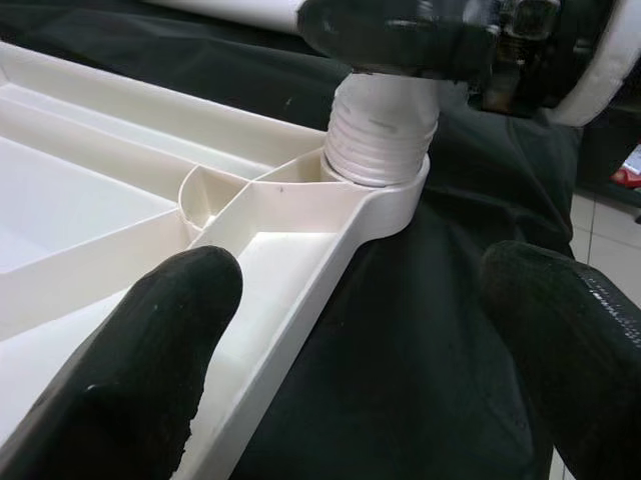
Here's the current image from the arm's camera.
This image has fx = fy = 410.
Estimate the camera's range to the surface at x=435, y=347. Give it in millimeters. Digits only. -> 181
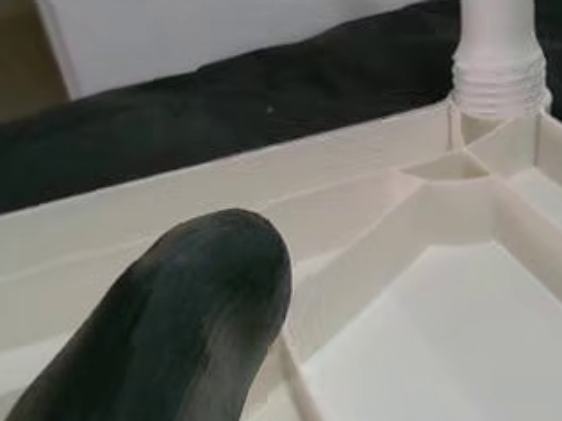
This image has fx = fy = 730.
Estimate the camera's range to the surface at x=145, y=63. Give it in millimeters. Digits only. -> 522
